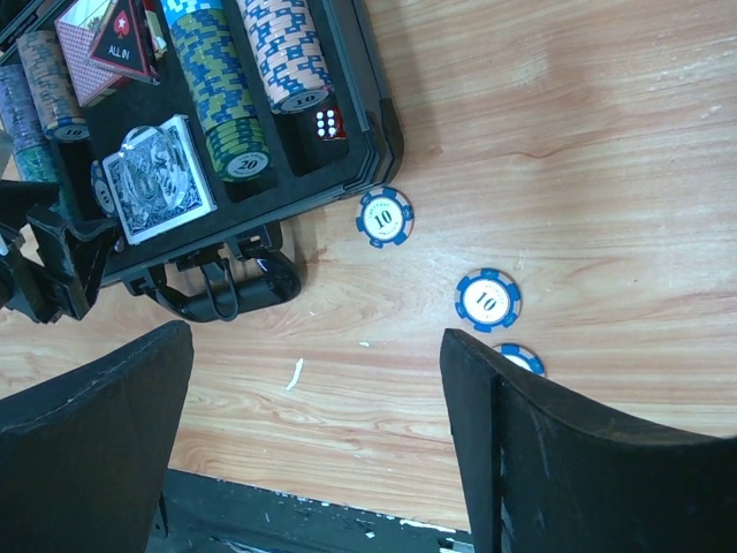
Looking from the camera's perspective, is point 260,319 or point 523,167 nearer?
point 523,167

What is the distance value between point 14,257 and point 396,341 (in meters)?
0.238

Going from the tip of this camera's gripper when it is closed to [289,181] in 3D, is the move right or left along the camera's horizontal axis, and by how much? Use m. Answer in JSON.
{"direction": "left", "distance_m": 0.031}

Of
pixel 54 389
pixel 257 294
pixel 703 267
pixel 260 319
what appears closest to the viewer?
pixel 54 389

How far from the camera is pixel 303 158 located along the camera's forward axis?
0.971 ft

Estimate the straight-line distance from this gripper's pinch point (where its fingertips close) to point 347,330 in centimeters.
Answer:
21.2

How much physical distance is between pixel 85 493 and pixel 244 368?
13.16 inches

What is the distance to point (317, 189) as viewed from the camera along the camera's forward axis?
11.21 inches

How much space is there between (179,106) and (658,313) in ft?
1.010

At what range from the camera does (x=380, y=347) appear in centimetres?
35.0

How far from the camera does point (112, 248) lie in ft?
1.198

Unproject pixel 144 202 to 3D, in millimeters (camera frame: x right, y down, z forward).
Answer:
(-157, -52, 336)

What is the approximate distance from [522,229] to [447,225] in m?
0.044

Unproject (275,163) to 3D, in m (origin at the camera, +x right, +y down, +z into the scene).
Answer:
(-0.056, -0.068, 0.293)

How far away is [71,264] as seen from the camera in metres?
0.287

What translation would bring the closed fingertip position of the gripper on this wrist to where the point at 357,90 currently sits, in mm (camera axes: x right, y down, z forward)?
(11, -116, 114)

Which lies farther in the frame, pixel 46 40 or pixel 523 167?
pixel 46 40

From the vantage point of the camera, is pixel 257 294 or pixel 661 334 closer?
pixel 661 334

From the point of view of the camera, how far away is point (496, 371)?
0.336 ft

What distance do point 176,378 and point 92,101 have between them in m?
0.301

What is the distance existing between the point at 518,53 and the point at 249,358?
0.295m

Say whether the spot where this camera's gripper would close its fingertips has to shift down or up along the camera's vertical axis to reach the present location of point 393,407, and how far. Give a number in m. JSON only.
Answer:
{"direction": "down", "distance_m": 0.076}

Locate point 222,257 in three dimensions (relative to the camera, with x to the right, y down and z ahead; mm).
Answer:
(-109, -14, 364)

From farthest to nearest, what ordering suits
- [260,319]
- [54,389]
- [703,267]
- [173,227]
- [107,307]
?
[107,307] → [260,319] → [173,227] → [703,267] → [54,389]

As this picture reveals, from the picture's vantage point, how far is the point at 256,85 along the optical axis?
0.932 feet

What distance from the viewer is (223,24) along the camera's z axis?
283 mm

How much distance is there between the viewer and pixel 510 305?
0.304m
